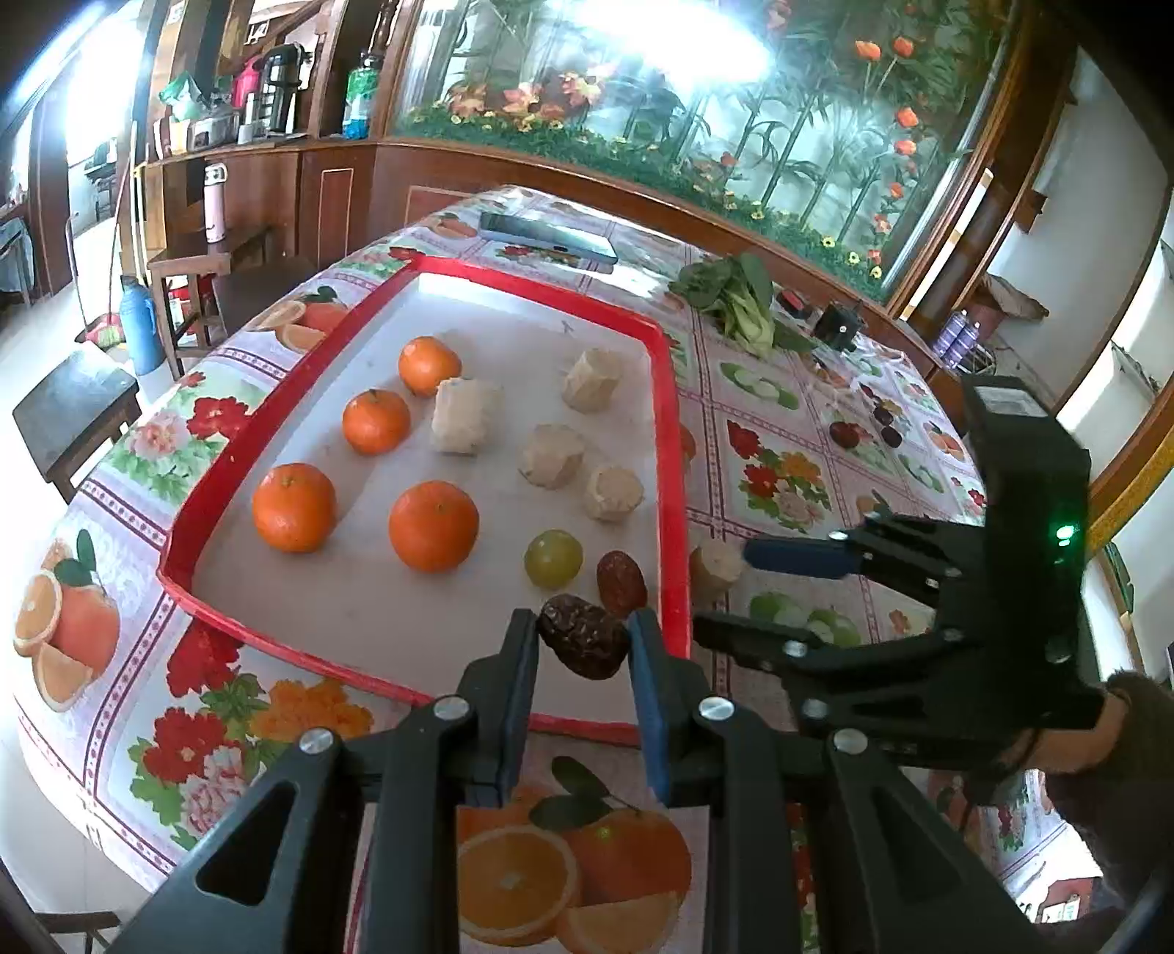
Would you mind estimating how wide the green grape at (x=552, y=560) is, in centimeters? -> 2.5 centimeters
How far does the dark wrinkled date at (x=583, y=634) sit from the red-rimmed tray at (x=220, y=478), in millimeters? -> 161 millimeters
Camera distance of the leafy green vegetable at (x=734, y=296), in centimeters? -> 42.5 centimeters
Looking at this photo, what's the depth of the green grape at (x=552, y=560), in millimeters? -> 175 millimeters
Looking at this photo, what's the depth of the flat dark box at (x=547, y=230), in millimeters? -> 464 millimeters
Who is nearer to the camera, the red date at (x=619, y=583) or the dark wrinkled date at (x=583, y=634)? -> the dark wrinkled date
